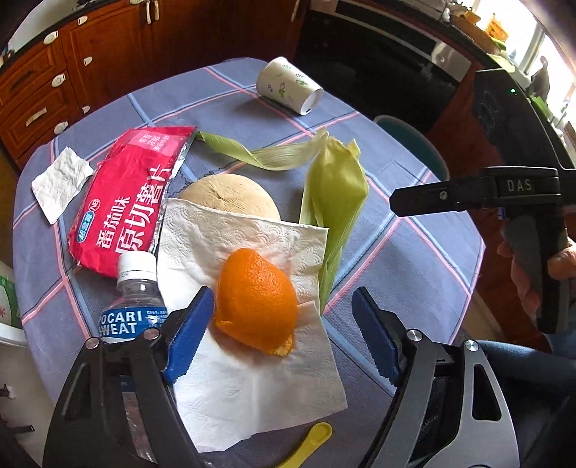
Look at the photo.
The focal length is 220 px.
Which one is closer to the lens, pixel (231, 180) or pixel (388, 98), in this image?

pixel (231, 180)

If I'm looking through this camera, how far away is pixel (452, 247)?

~232 mm

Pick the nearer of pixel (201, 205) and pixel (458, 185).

pixel (458, 185)

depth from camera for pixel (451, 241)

~237 mm

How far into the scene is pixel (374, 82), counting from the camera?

~571 mm

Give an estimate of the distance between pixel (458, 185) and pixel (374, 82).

~716 mm

